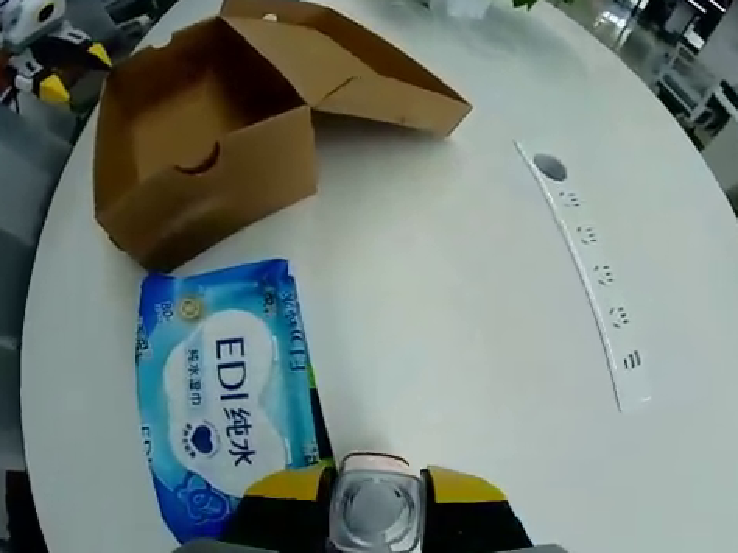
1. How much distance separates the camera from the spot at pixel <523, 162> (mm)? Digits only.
304
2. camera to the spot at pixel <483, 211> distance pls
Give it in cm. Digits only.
27.1
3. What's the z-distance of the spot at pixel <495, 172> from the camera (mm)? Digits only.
293
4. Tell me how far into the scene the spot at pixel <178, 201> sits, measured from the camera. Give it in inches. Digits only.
7.3
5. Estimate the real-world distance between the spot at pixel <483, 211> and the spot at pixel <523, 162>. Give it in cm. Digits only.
9.5
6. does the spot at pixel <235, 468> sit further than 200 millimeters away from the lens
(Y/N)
N
